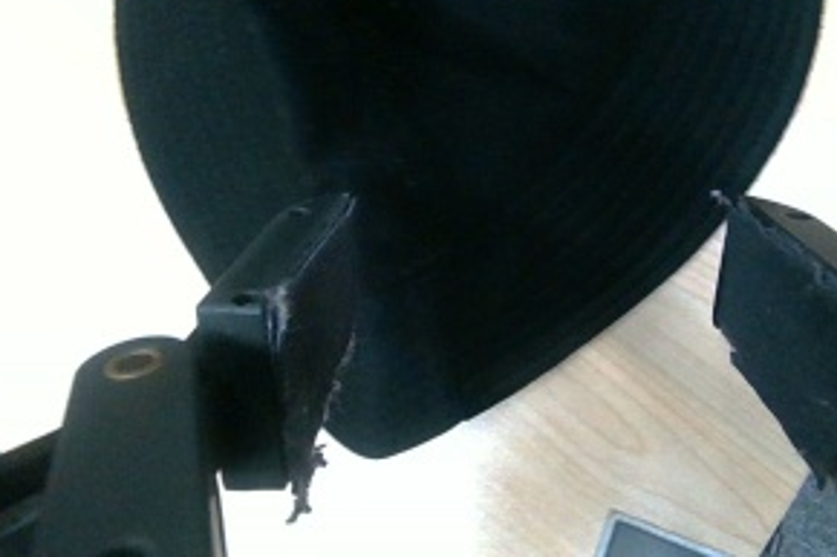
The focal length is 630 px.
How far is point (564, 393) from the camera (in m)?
0.197
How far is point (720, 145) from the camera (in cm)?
19.8
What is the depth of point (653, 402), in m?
0.194
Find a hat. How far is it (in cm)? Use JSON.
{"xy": [492, 44], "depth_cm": 19.9}
